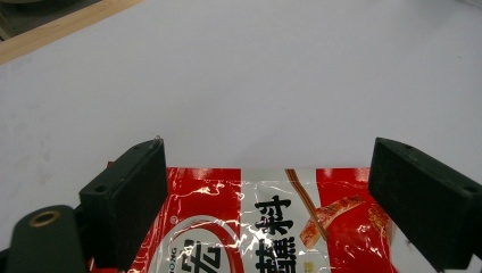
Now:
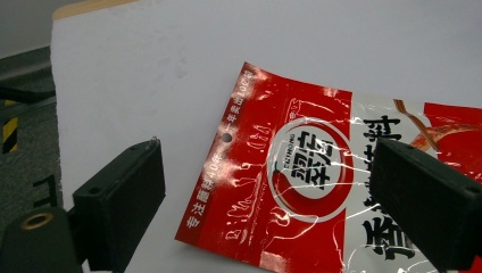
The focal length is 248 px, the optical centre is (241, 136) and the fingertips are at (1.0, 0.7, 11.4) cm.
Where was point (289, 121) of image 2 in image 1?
[169, 228]
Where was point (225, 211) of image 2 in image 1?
out of view
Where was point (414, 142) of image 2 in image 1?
[305, 231]
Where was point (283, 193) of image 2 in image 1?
out of view
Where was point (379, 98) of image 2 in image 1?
[270, 170]
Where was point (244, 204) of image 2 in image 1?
out of view
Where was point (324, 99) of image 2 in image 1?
[209, 186]
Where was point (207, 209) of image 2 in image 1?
out of view
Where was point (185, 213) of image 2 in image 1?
out of view
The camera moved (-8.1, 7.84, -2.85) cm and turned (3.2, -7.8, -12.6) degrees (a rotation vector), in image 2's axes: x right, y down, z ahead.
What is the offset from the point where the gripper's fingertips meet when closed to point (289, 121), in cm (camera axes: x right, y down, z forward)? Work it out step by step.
Match in image 1: (169, 228)
Lens distortion: small
Corrected for the turn = (169, 228) rotated by (-3.2, 7.8, 12.6) degrees = (184, 226)
Parallax in x = 184 - 289 = -105 px
Pixels from centre = 184 - 241 = -57 px
Depth = (focal length · move right - pixels from centre · move ahead) / parallax = (248 · (-8.1) - (-57) · (-2.85)) / (-105) = (-2008.8 - 162.45) / (-105) = -2171.25 / (-105) = 20.7 cm
Right of the camera = (x - centre x) · depth / focal length = (289 - 241) · 20.7 / 248 = 4.0 cm
Down from the camera = (y - centre y) · depth / focal length = (121 - 136) · 20.7 / 248 = -1.3 cm
Offset = (right, down, depth) - fingertips = (4.0, -1.3, 20.7) - (1.0, 0.7, 11.4) = (3.0, -2.0, 9.3) cm
Is that point where the fingertips would close? no
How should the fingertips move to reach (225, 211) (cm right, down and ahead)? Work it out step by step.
Match in image 1: out of view, so can't triangulate
Estimated depth ≈ 16.2 cm
Right of the camera = (x - centre x) · depth / focal length = (225 - 241) · 16.2 / 248 = -1.0 cm
Down from the camera = (y - centre y) · depth / focal length = (211 - 136) · 16.2 / 248 = 4.9 cm
Offset = (right, down, depth) - fingertips = (-1.0, 4.9, 16.2) - (1.0, 0.7, 11.4) = (-2.0, 4.2, 4.8) cm
Is that point where the fingertips would close? no
